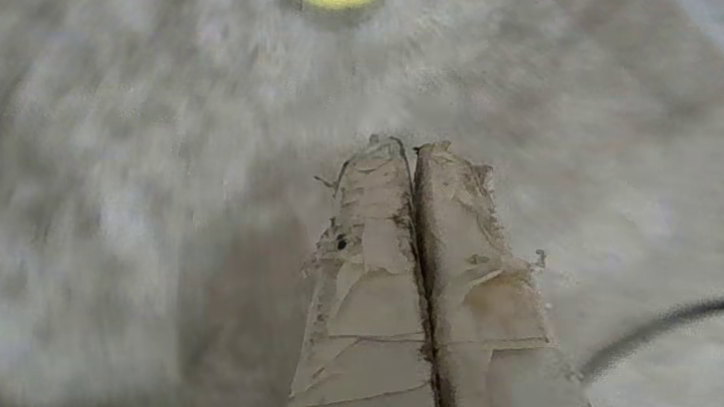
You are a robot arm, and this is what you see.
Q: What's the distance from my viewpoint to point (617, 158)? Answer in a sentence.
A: In camera coordinates, point (617, 158) has a depth of 39.1 centimeters.
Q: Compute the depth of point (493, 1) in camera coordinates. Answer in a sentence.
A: The camera depth at point (493, 1) is 34.1 centimeters.
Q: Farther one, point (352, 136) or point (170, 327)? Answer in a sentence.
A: Measured from the camera, the farther of point (352, 136) and point (170, 327) is point (170, 327).
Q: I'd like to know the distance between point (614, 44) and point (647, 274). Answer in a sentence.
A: The actual distance between point (614, 44) and point (647, 274) is close to 16.8 centimeters.
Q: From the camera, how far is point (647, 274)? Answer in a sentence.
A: The photo places point (647, 274) at a depth of 43.8 centimeters.
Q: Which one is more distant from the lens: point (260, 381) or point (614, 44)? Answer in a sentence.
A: Of point (260, 381) and point (614, 44), the camera is farther from point (260, 381).
